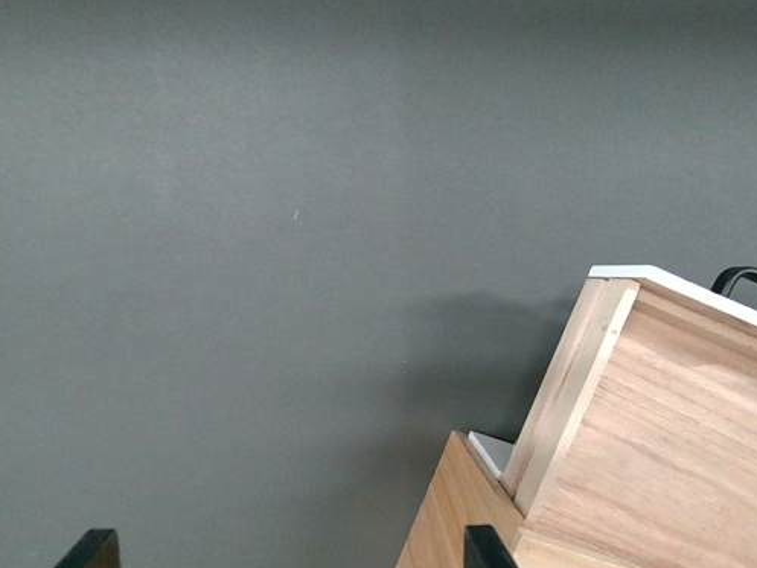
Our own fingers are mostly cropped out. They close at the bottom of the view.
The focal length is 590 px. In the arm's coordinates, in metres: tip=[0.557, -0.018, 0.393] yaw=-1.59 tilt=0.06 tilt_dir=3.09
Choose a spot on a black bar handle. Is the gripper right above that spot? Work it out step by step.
Black bar handle: at (751, 274)
Spot straight below the gripper: (322, 344)
Offset right in the picture ≈ 0.309 m
Offset up in the picture ≈ 0.067 m
Picture right, in the arm's axes = (cos(yaw), sin(yaw)) = (cos(-1.59), sin(-1.59)) = (-0.019, -1.000)
Picture up, in the arm's axes = (-sin(yaw), cos(yaw)) = (1.000, -0.019)
Move = offset right × picture right + offset up × picture up = 0.309 × (-0.019, -1.000) + 0.067 × (1.000, -0.019) = (0.061, -0.310) m
New position = tip + move = (0.557, -0.018) + (0.061, -0.310) = (0.618, -0.328) m
Length of the move = √(0.061² + (-0.310)²) = 0.316 m
Lined up (within 0.02 m)? 0.316 ≥ 0.02, so no
